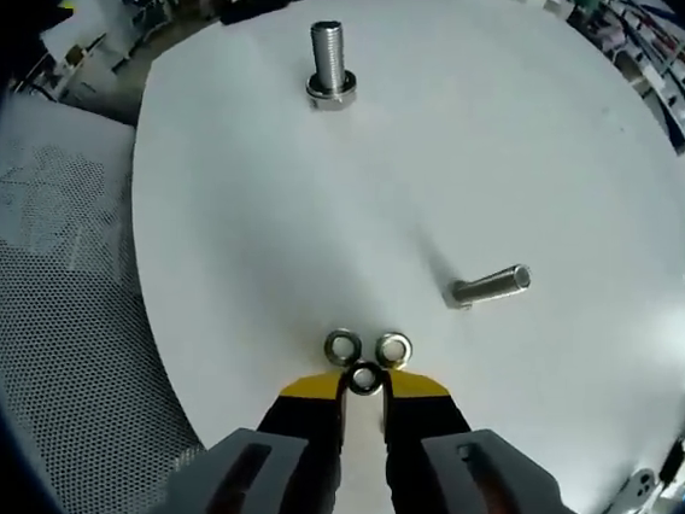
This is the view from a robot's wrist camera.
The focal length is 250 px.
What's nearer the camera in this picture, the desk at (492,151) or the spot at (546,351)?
the spot at (546,351)

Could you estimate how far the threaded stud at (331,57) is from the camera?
approx. 12.4cm

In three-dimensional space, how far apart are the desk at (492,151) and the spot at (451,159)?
approx. 3.8cm

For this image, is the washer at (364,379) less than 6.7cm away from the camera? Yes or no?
no

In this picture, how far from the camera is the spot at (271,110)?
approx. 16.7cm

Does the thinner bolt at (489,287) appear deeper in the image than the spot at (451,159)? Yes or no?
no

